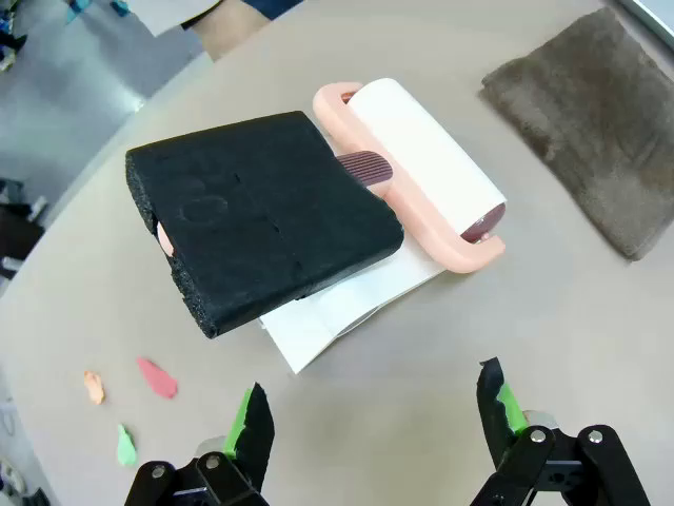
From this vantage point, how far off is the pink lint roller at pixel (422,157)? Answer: 0.193 m
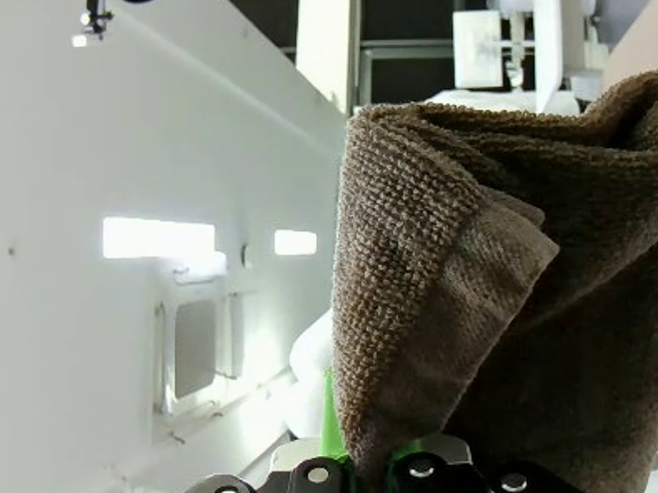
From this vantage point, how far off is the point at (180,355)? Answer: 3.073 m
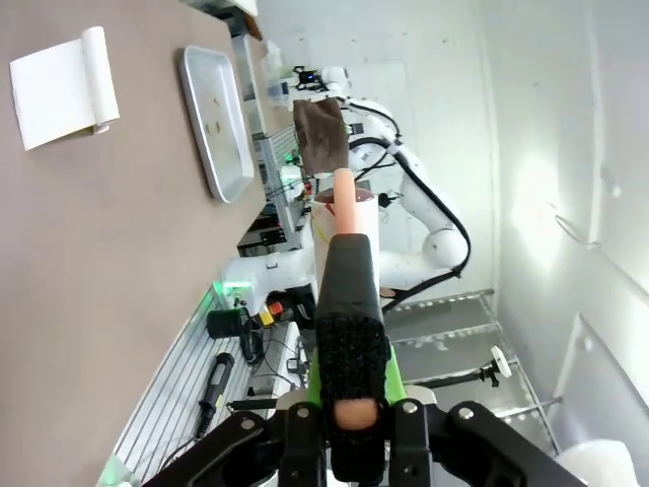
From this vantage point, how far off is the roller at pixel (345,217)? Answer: 0.162 m
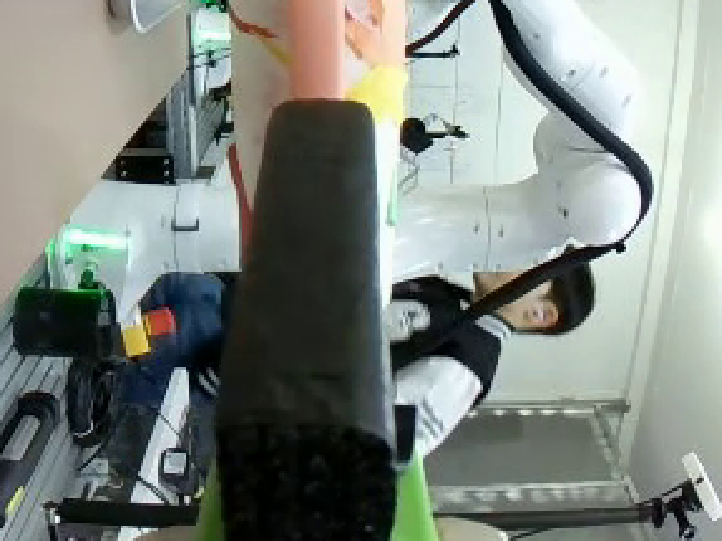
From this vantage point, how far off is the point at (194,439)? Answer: 1.476 m
